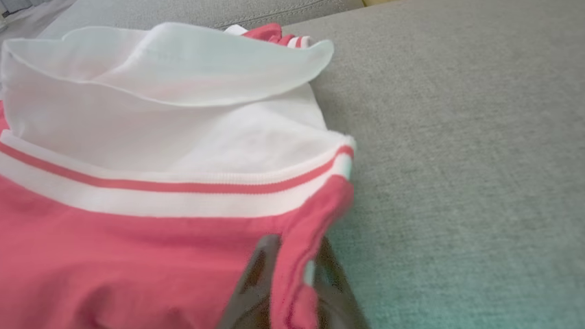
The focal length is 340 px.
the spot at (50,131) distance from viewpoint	14 cm
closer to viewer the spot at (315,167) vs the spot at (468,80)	the spot at (315,167)
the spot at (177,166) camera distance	12 cm
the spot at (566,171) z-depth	11 cm
